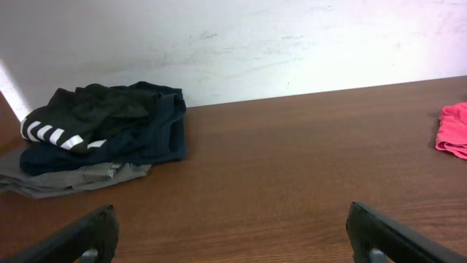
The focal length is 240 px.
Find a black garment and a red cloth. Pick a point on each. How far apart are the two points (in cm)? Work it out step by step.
Black garment: pixel (86, 115), depth ≈ 40.6 cm
Red cloth: pixel (451, 138), depth ≈ 38.4 cm
Difference across the image ≈ 61.3 cm
Depth difference = 40.6 − 38.4 = 2.2 cm
Total distance = √(difference across the image² + depth difference²) = √(61.3² + 2.2²) = 61.3 cm
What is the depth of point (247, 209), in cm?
31.5
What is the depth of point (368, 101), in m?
0.547
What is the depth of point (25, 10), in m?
0.524
